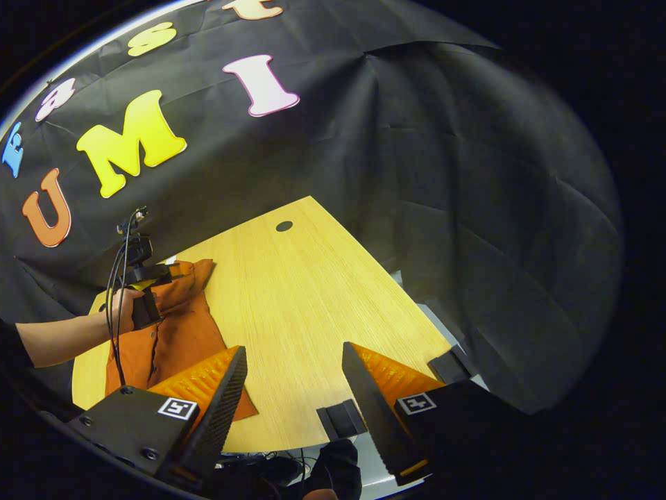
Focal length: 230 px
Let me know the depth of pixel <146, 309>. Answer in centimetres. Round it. Around 29 centimetres
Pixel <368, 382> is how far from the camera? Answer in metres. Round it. Around 0.10 metres
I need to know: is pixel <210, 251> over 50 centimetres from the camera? Yes
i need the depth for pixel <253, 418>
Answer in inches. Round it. Around 10 inches
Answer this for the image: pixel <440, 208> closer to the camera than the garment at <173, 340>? No
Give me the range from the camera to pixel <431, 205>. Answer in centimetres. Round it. Around 81 centimetres
